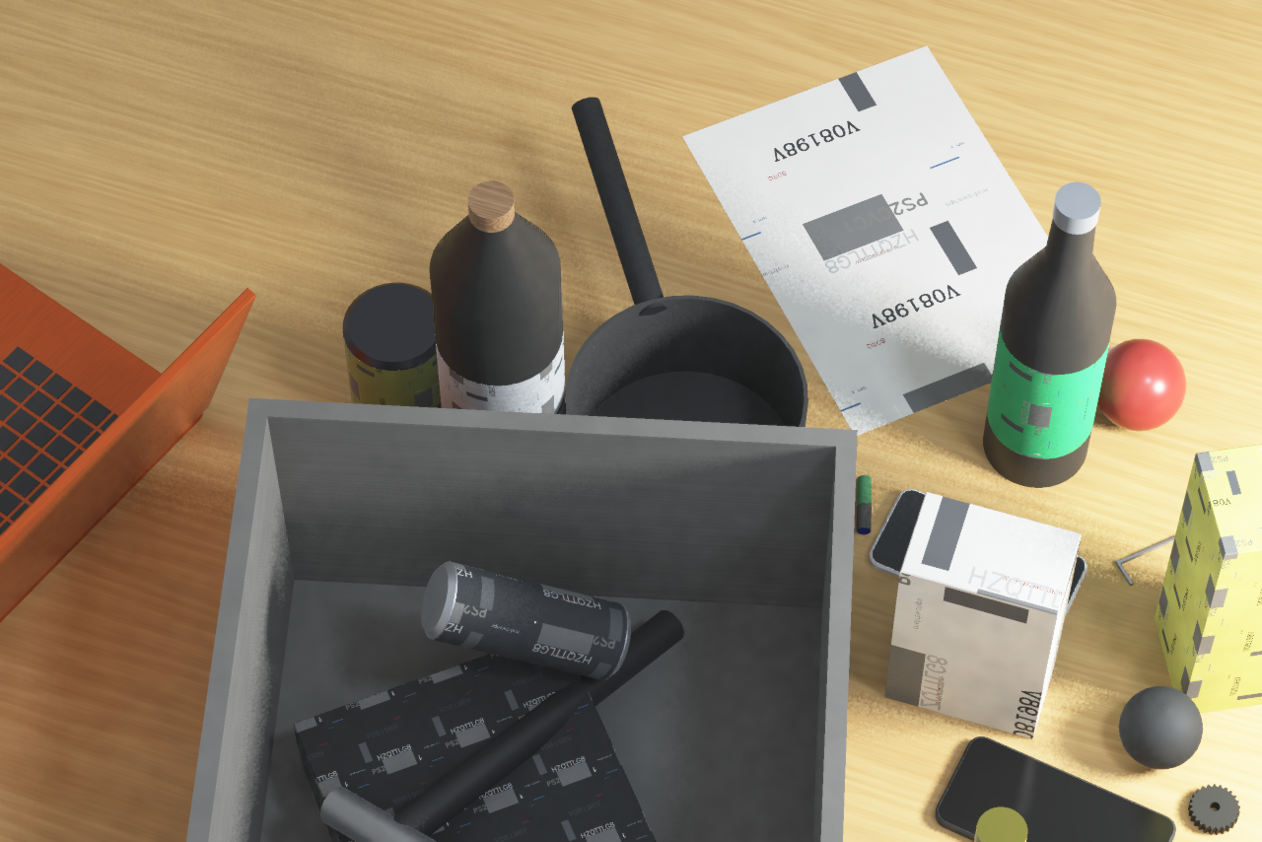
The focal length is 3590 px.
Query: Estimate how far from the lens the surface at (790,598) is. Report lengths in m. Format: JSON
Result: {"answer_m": 2.51}
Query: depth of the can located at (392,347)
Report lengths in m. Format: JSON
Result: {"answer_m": 2.51}
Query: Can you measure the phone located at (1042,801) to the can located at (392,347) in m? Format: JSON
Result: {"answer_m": 0.55}
